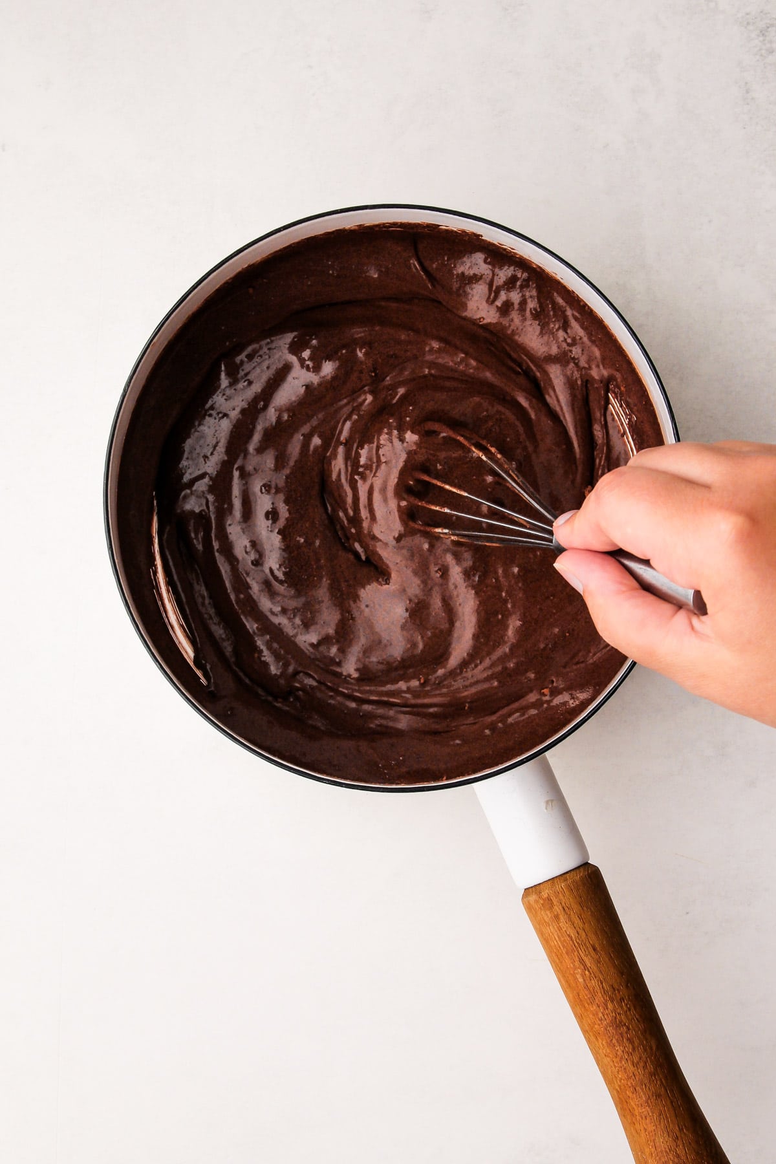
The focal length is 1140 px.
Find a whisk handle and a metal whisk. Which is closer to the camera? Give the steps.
Whisk handle: pixel (659, 582), depth ≈ 29.9 cm
Metal whisk: pixel (526, 524), depth ≈ 39.2 cm
Depths: 29.9 < 39.2
Answer: whisk handle
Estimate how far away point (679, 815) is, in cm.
42.4
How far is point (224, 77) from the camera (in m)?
0.418
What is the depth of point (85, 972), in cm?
42.4
